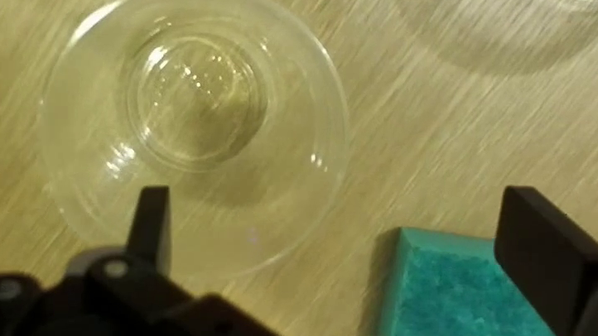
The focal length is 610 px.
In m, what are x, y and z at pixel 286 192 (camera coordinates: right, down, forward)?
(-0.006, 0.011, 0.274)

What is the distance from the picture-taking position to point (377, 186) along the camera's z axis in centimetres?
27.9

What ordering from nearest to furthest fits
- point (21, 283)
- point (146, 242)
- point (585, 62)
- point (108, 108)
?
point (21, 283) < point (146, 242) < point (108, 108) < point (585, 62)

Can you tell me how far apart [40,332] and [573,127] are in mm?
247

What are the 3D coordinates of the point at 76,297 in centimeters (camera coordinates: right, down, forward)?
(-4.1, 2.4, 10.9)

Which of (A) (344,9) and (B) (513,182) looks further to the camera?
(B) (513,182)

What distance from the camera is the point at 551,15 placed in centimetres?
26.7

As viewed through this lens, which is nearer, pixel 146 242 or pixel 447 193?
pixel 146 242

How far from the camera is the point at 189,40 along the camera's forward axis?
0.810ft

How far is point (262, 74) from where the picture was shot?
0.26m

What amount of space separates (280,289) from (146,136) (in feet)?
0.31

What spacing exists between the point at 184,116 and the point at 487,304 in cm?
15.4

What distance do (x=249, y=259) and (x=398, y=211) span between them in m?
0.07

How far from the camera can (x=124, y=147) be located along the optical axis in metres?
0.26

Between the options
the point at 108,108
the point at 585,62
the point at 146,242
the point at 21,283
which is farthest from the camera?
the point at 585,62

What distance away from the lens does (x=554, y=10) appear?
0.27 metres

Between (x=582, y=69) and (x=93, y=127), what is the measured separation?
21.1cm

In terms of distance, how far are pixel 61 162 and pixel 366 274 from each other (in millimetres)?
147

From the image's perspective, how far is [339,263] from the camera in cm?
28.7

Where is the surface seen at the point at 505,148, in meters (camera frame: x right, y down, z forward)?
(0.089, -0.009, 0.281)

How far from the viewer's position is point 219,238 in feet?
0.91

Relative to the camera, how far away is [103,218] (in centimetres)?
26.5
